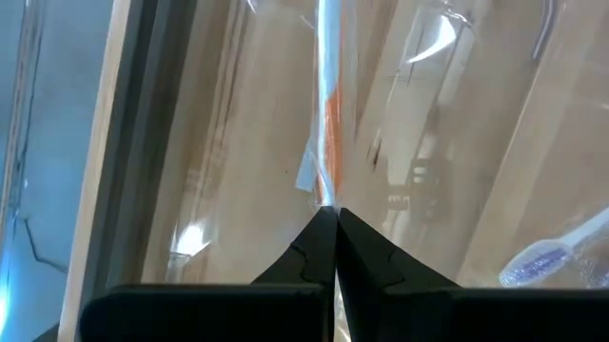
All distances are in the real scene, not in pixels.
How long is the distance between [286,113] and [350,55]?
0.140ft

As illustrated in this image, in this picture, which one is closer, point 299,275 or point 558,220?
point 299,275

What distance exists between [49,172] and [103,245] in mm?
58

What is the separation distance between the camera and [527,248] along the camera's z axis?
0.15 meters

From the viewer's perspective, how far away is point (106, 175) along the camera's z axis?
0.16 metres

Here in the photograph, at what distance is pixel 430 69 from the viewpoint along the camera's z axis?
0.15 meters

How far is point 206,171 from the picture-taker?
0.17 meters

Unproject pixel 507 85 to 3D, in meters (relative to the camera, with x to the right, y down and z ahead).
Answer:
(0.095, -0.042, 0.144)

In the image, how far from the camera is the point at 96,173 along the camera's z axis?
16.0 centimetres

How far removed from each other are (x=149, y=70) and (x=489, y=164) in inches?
6.81

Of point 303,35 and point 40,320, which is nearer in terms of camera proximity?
point 303,35

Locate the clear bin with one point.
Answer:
[457,114]

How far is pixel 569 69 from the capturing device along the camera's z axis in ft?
0.46

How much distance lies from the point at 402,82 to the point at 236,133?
8.9 centimetres

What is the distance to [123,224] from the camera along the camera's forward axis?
16.4 cm

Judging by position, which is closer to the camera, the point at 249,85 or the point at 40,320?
the point at 249,85

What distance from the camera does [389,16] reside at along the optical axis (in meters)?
0.15

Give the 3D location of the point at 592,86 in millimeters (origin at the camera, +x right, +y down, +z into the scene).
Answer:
(131, -40, 139)
